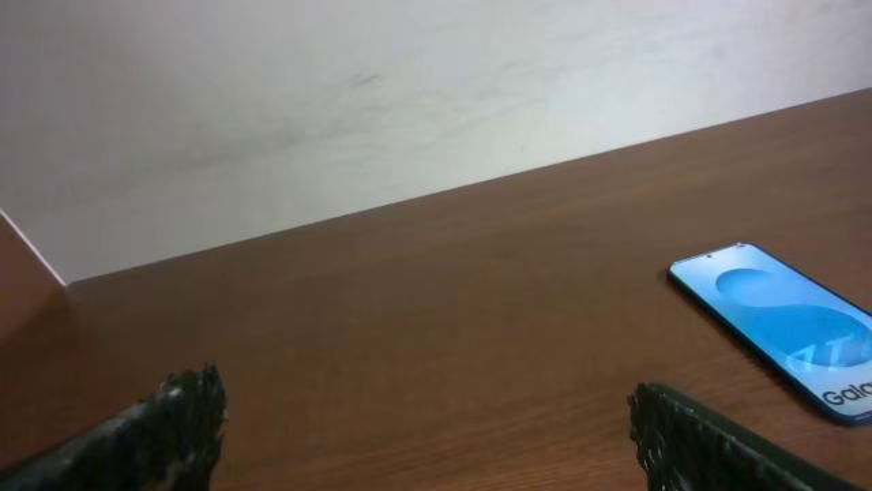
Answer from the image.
TCP approach distance the phone: 16 centimeters
the phone side relative to gripper (left/right): right
